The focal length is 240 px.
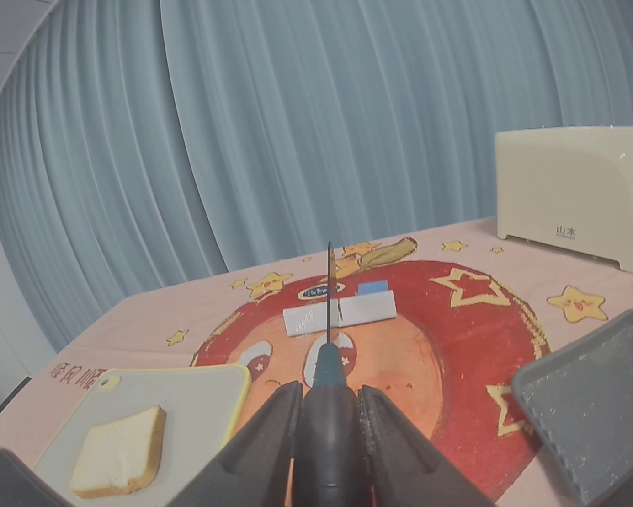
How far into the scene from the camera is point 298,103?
801mm

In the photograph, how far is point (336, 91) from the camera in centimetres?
75.9

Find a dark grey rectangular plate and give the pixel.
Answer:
[611,399]

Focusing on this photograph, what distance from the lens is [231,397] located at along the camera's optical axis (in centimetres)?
17.6

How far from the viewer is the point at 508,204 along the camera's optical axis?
0.890ft

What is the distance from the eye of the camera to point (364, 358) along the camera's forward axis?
0.602 ft

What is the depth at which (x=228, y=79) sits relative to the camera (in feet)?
2.58

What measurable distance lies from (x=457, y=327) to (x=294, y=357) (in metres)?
0.15

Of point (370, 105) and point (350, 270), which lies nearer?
point (350, 270)

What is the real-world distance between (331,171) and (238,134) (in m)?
0.39

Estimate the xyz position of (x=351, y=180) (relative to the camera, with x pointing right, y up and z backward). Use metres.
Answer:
(0.128, 0.277, -0.870)

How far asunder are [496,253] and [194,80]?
3.827ft

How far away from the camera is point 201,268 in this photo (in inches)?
42.30

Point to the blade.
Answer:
(331, 296)

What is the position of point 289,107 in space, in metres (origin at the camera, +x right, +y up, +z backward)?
(-0.105, 0.539, -0.803)

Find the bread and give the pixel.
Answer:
[120,451]

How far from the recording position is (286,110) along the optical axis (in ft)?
2.64

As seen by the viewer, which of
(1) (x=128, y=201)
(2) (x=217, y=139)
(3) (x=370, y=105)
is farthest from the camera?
(1) (x=128, y=201)

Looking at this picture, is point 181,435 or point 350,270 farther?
point 350,270

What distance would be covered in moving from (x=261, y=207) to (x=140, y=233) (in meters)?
0.71
